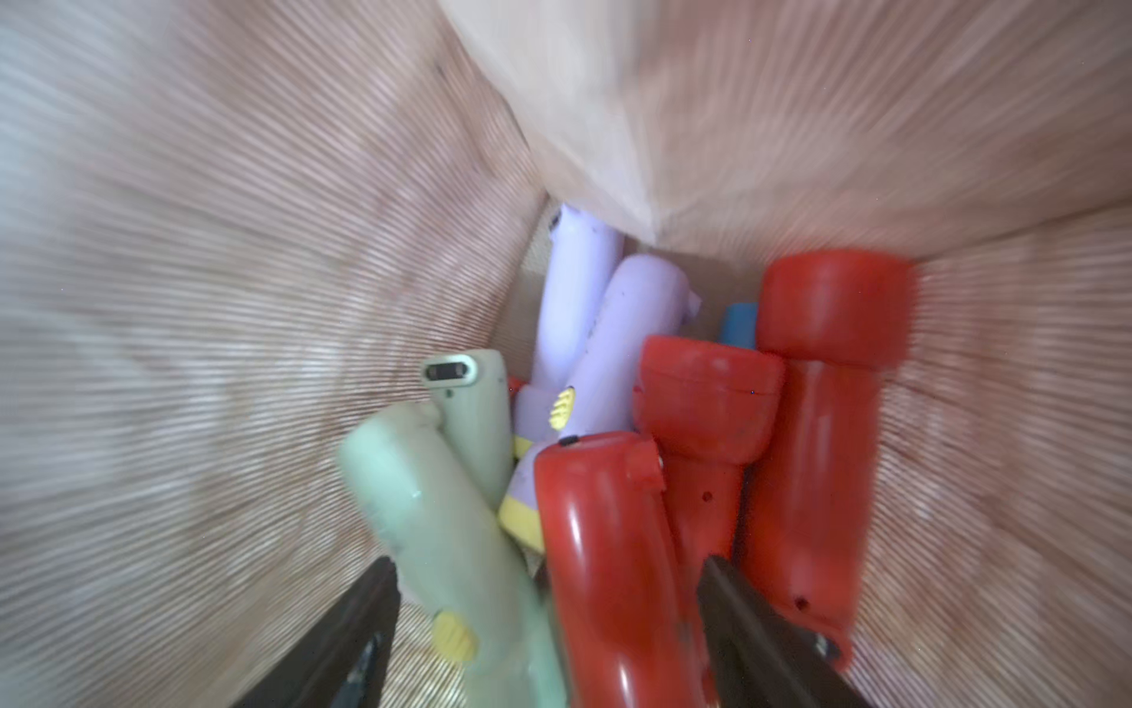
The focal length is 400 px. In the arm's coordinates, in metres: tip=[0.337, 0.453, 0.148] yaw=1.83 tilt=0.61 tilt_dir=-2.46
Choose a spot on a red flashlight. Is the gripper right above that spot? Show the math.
Red flashlight: pixel (607, 551)
Going straight down, the gripper lands at: (563, 562)
Offset right in the image ≈ 0.011 m
Offset up in the image ≈ 0.003 m
Image right, in the arm's axes = (cos(yaw), sin(yaw)) = (cos(1.83), sin(1.83)) = (-0.256, 0.967)
Image up, in the arm's axes = (-sin(yaw), cos(yaw)) = (-0.967, -0.256)
Move = offset right * image right + offset up * image up = 0.011 * (-0.256, 0.967) + 0.003 * (-0.967, -0.256) = (-0.006, 0.010) m
New position = tip + move = (0.337, 0.453) + (-0.006, 0.010) = (0.331, 0.463) m
Distance to move = sqrt((-0.006)^2 + 0.010^2) = 0.012 m
Lined up (within 0.02 m)? 0.012 < 0.02, so yes
